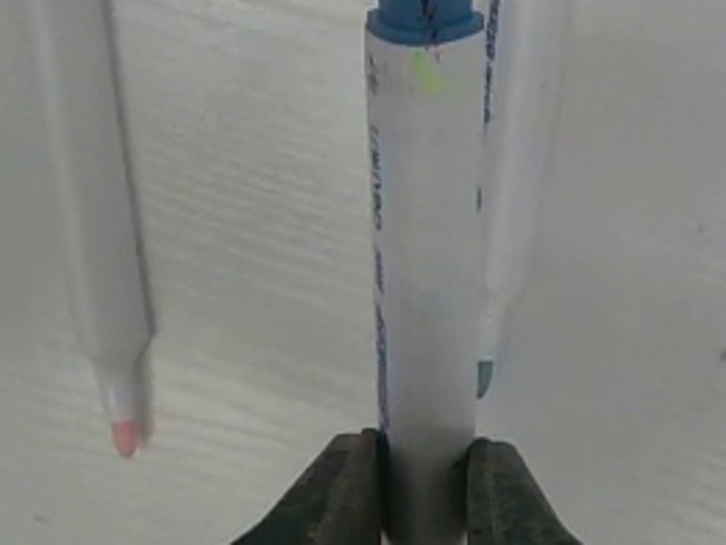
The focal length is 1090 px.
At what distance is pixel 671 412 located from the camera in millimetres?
186

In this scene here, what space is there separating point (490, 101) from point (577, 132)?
0.015 m

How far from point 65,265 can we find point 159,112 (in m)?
0.032

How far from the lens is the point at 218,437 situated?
199 mm

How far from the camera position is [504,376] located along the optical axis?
0.621ft

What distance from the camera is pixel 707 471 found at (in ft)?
0.614

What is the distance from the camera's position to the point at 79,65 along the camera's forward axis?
18.6cm

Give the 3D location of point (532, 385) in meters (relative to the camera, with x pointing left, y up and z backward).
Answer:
(-0.030, -0.020, -0.189)

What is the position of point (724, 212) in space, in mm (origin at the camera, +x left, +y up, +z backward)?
(-61, 10, -178)

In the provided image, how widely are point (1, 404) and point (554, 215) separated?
106mm

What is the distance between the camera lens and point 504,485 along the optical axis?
4.61 inches

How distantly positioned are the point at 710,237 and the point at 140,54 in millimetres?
100

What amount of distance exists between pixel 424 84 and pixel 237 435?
0.106 meters

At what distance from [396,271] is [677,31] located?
80 mm

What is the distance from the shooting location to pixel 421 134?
111mm

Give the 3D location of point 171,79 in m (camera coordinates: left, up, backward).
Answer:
(0.032, 0.032, -0.188)

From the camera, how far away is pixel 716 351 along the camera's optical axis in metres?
0.183

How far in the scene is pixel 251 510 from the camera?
7.91 inches
